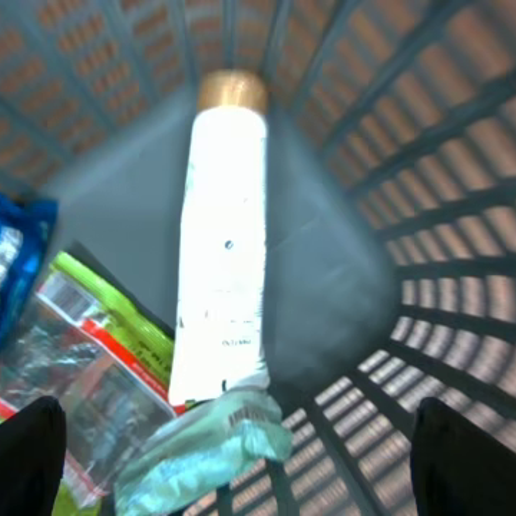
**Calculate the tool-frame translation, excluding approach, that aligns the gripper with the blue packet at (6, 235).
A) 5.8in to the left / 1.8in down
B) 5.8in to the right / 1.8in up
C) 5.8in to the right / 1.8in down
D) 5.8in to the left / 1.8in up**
A

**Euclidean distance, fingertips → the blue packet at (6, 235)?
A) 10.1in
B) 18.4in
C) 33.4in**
A

